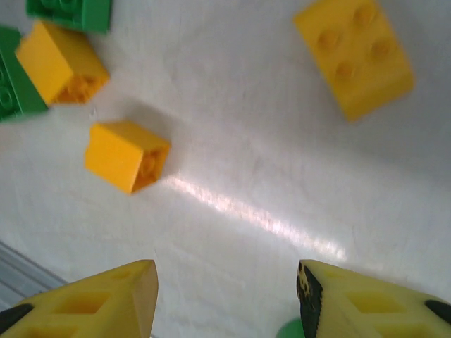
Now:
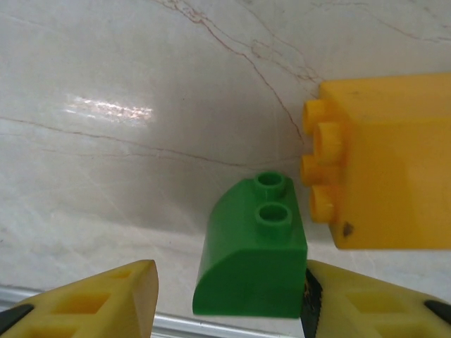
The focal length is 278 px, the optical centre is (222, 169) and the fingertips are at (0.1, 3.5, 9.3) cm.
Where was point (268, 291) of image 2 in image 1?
out of view
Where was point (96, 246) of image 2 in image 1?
[207, 325]
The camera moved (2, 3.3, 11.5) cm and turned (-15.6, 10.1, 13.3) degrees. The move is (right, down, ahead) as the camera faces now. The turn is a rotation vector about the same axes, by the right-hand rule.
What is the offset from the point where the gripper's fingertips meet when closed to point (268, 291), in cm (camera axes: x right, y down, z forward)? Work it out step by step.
Match in image 1: out of view, so can't triangulate
Depth ≈ 7.5 cm
Right of the camera = (x - centre x) * depth / focal length = (268 - 222) * 7.5 / 278 = 1.2 cm
Down from the camera = (y - centre y) * depth / focal length = (291 - 169) * 7.5 / 278 = 3.3 cm
From the fingertips = (right, down, depth) - fingertips = (1.2, 3.3, 7.5) - (0.1, 3.5, 9.3) = (1.1, -0.2, -1.8) cm
Between the fingers? yes
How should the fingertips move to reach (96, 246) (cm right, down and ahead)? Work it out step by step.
Match in image 1: (207, 325)
Lens distortion: small
Without the rotation = (207, 325) rotated by (15.6, -10.1, -13.3) degrees = (186, 243)
Shift in x = 186 - 96 = 90 px
Pixels from centre = 186 - 222 = -36 px
Depth = (focal length * move right - pixels from centre * move ahead) / shift = (278 * 2 - (-36) * 11.5) / 90 = (556 - (-414)) / 90 = 970 / 90 = 10.8 cm
Right of the camera = (x - centre x) * depth / focal length = (96 - 222) * 10.8 / 278 = -4.9 cm
Down from the camera = (y - centre y) * depth / focal length = (246 - 169) * 10.8 / 278 = 3.0 cm
From the fingertips = (right, down, depth) - fingertips = (-4.9, 3.0, 10.8) - (0.1, 3.5, 9.3) = (-5.0, -0.5, 1.5) cm
Between the fingers? no
